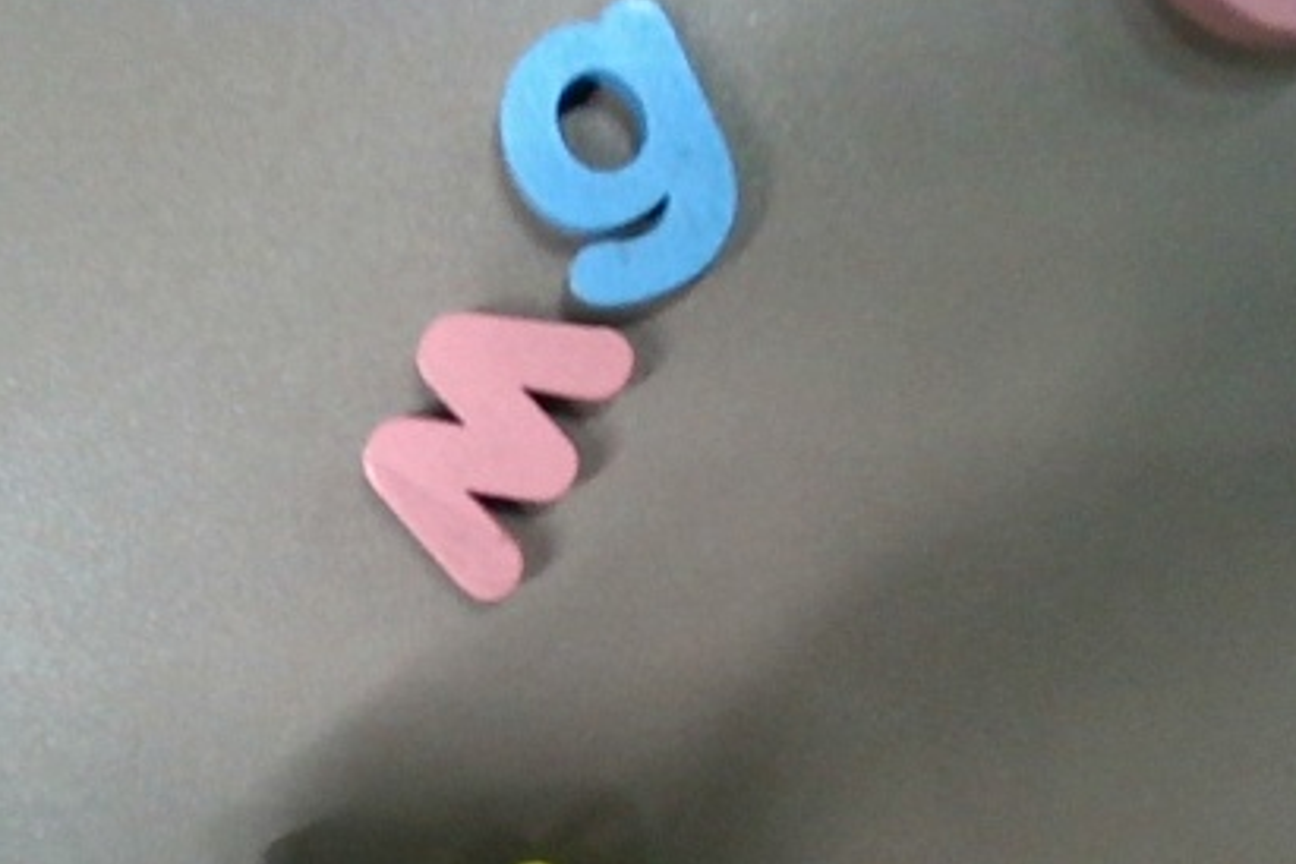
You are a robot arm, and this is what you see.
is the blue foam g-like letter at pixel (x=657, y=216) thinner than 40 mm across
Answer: yes
